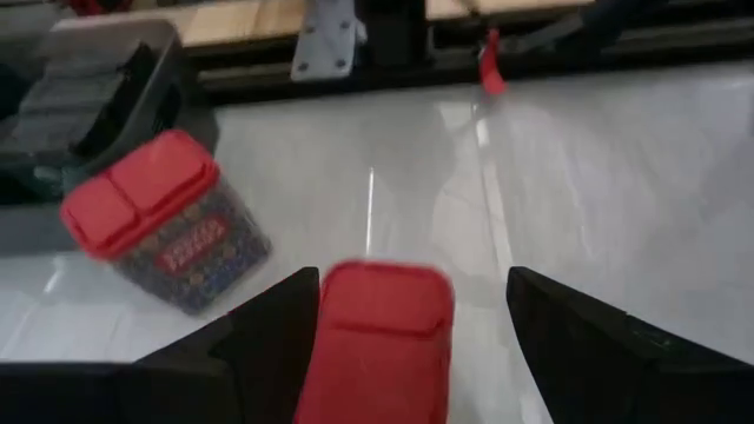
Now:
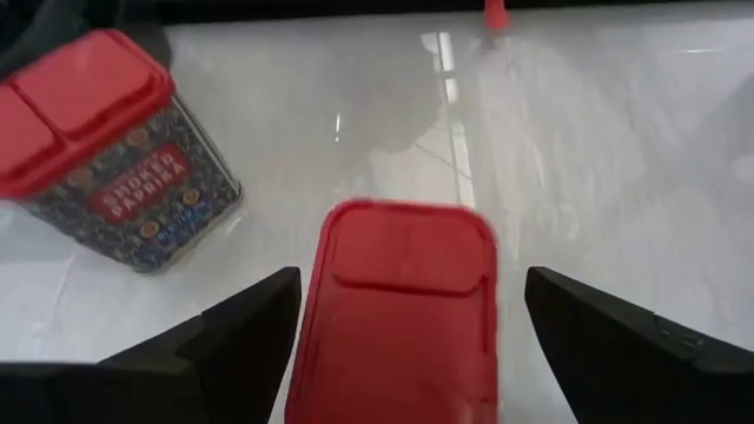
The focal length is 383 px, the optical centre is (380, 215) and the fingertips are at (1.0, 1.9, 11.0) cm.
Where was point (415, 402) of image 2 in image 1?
[381, 416]
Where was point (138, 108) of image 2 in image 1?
[192, 190]
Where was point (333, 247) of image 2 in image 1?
[329, 298]
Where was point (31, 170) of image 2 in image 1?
[117, 239]
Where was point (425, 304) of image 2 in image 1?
[393, 341]
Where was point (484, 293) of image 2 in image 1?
[441, 333]
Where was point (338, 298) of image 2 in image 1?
[330, 337]
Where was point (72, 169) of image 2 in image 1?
[144, 236]
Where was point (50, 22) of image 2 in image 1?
[134, 127]
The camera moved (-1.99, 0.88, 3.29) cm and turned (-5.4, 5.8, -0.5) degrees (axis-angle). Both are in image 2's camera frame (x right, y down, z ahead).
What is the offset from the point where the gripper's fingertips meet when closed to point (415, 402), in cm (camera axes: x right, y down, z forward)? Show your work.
In image 1: (381, 416)
Lens distortion: small
Corrected for the turn = (381, 416) rotated by (5.4, -5.8, 0.5) degrees = (341, 373)
Disparity in x = 341 - 415 = -74 px
Pixels from centre = 341 - 380 = -39 px
Depth = (focal length * move right - pixels from centre * move ahead) / disparity = (383 * (-1.99) - (-39) * 3.29) / (-74) = (-762.17 - (-128.31)) / (-74) = -633.86 / (-74) = 8.6 cm
Right of the camera = (x - centre x) * depth / focal length = (415 - 380) * 8.6 / 383 = 0.8 cm
Down from the camera = (y - centre y) * depth / focal length = (402 - 215) * 8.6 / 383 = 4.2 cm
Offset = (right, down, depth) - fingertips = (0.8, 4.2, 8.6) - (1.0, 1.9, 11.0) = (-0.2, 2.3, -2.4) cm
If I closed now, would that point be between the fingertips? maybe
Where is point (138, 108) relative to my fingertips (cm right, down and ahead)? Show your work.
In image 1: (192, 190)
Lens distortion: small
Corrected for the turn = (192, 190) rotated by (5.4, -5.8, 0.5) degrees = (139, 149)
Disparity in y = 149 - 108 = 41 px
Pixels from centre = 149 - 215 = -66 px
Depth = (focal length * move down - pixels from centre * move ahead) / disparity = (383 * 0.88 - (-66) * 3.29) / 41 = (337.04 - (-217.14)) / 41 = 554.18 / 41 = 13.5 cm
Right of the camera = (x - centre x) * depth / focal length = (138 - 380) * 13.5 / 383 = -8.5 cm
Down from the camera = (y - centre y) * depth / focal length = (108 - 215) * 13.5 / 383 = -3.8 cm
Offset = (right, down, depth) - fingertips = (-8.5, -3.8, 13.5) - (1.0, 1.9, 11.0) = (-9.5, -5.7, 2.5) cm
If I closed now, would that point be between the fingertips? no
